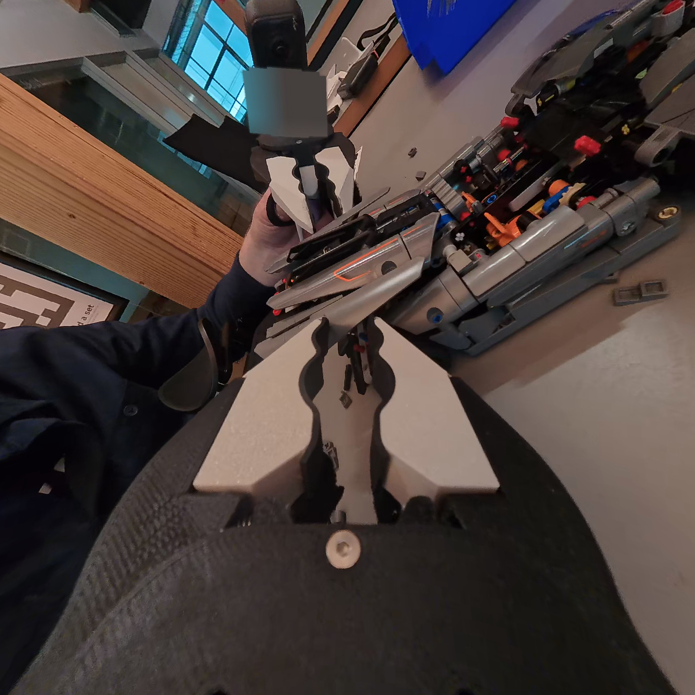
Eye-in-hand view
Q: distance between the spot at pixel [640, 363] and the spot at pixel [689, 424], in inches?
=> 1.0 inches
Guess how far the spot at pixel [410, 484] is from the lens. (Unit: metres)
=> 0.068 metres
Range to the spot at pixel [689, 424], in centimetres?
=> 10.4 centimetres
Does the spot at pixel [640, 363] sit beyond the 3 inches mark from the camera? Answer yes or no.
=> Yes
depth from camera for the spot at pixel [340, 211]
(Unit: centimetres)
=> 21.9 centimetres
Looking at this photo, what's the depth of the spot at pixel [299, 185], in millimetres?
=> 235 millimetres
